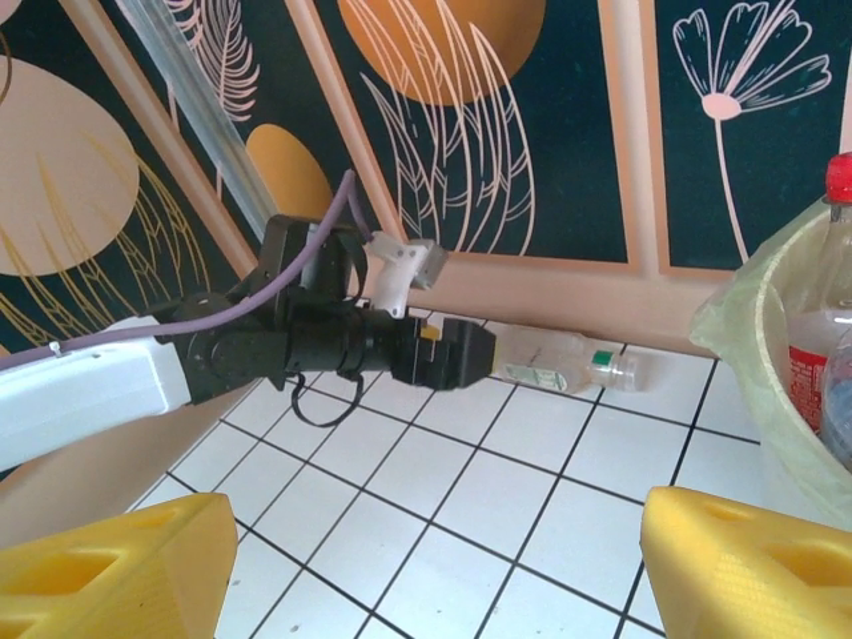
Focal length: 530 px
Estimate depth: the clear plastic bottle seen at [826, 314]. 8.6 inches
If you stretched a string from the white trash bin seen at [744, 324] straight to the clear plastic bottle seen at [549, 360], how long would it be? 15.5 inches
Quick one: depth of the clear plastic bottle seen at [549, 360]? 24.4 inches
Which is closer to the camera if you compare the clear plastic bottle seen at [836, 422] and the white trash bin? the clear plastic bottle
